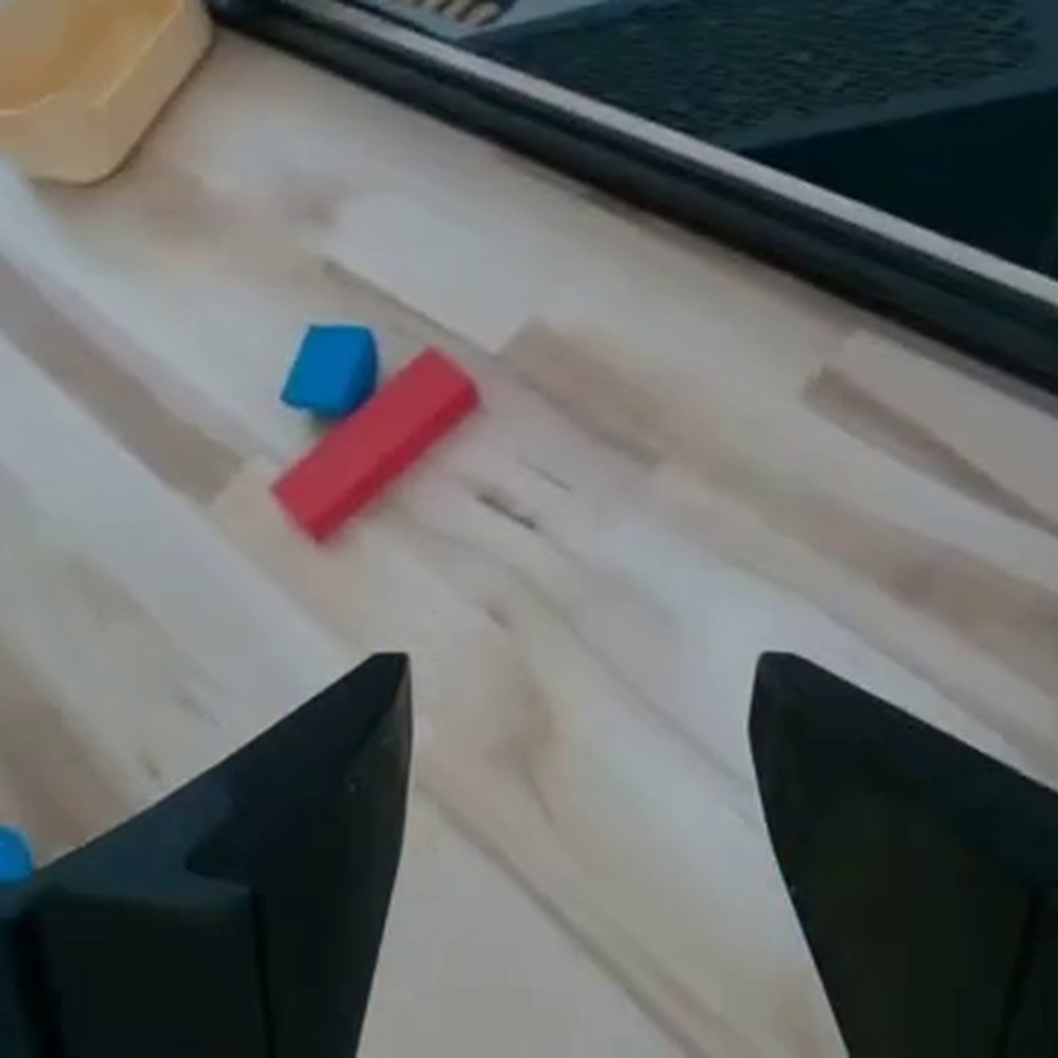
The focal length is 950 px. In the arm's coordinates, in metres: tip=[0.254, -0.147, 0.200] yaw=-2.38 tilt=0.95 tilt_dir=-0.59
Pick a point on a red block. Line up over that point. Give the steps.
Red block: at (421, 401)
Spot straight below the gripper: (737, 962)
Error right in the picture ≈ -0.097 m
Error up in the picture ≈ 0.208 m
Picture right, in the arm's axes = (cos(yaw), sin(yaw)) = (cos(-2.38), sin(-2.38)) = (-0.724, -0.690)
Picture up, in the arm's axes = (-sin(yaw), cos(yaw)) = (0.690, -0.724)
Move = error right · picture right + error up · picture up = -0.097 · (-0.724, -0.690) + 0.208 · (0.690, -0.724) = (0.214, -0.084) m
Goal = tip + move = (0.254, -0.147) + (0.214, -0.084) = (0.468, -0.231) m
Length of the move = √(0.214² + (-0.084)²) = 0.230 m
Lined up before moving (within 0.02 m)? 0.230 ≥ 0.02, so no
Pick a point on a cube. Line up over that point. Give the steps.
Cube: at (339, 357)
Spot straight below the gripper: (737, 962)
Error right in the picture ≈ -0.132 m
Error up in the picture ≈ 0.234 m
Picture right, in the arm's axes = (cos(yaw), sin(yaw)) = (cos(-2.38), sin(-2.38)) = (-0.724, -0.690)
Picture up, in the arm's axes = (-sin(yaw), cos(yaw)) = (0.690, -0.724)
Move = error right · picture right + error up · picture up = -0.132 · (-0.724, -0.690) + 0.234 · (0.690, -0.724) = (0.257, -0.078) m
Goal = tip + move = (0.254, -0.147) + (0.257, -0.078) = (0.511, -0.225) m
Length of the move = √(0.257² + (-0.078)²) = 0.269 m
Lined up before moving (within 0.02 m)? 0.269 ≥ 0.02, so no
